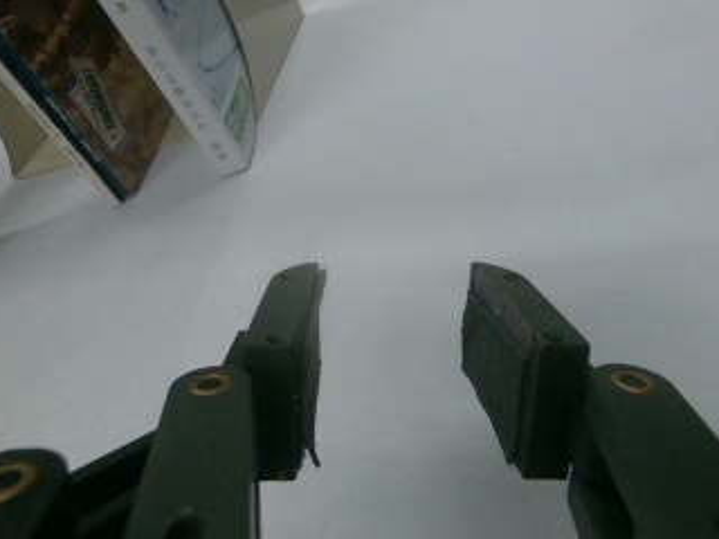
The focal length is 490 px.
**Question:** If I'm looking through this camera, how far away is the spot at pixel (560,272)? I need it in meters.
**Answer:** 0.155 meters

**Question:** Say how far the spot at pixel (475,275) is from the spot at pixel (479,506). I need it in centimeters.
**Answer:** 6.3 centimeters

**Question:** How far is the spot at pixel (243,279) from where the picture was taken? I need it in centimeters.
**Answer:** 20.2 centimeters

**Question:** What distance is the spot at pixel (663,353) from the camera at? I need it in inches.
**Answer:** 5.1 inches

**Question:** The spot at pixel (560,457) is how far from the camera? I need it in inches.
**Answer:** 2.9 inches

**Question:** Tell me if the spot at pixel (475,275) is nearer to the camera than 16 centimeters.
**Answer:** Yes

